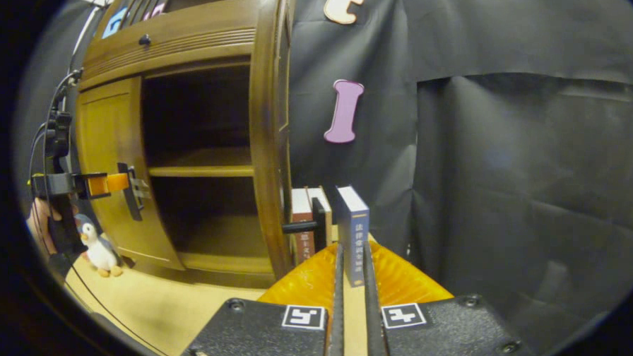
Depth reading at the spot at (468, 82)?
Approximately 60 centimetres
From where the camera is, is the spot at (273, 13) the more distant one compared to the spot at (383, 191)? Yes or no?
No
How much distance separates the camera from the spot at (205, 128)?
Approximately 68 centimetres
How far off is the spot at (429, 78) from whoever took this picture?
Approximately 80 centimetres
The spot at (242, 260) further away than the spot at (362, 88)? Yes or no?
No
